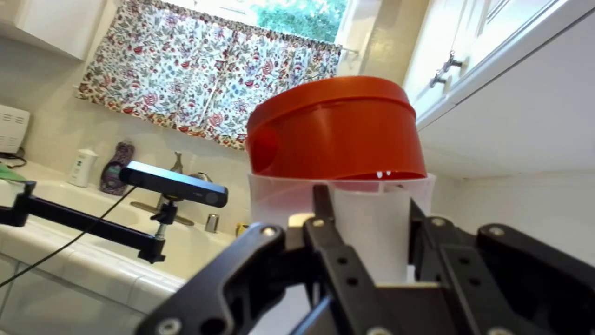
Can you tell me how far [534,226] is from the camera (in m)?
0.699

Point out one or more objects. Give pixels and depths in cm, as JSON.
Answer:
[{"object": "handle", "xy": [374, 233], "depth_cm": 13.4}]

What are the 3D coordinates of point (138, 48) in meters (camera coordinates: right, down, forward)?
(-0.681, -0.510, 1.454)

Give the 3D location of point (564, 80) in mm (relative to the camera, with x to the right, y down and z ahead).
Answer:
(268, -88, 345)

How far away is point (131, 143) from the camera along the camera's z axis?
1430 millimetres

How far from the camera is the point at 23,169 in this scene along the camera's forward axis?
1.325 metres

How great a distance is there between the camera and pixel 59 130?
1.480 meters

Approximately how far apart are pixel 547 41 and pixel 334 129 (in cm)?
25.4

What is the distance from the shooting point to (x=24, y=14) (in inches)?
50.25

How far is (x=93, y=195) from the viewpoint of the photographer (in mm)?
1245

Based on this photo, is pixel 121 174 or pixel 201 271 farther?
pixel 121 174

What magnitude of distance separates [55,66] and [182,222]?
988 millimetres

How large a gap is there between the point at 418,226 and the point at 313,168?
0.056 metres

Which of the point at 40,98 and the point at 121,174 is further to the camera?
the point at 40,98

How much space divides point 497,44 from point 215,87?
115.8 centimetres

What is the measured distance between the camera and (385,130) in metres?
0.169

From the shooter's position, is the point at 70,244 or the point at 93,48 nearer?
the point at 70,244

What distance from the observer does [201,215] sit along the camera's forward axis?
1.252 m
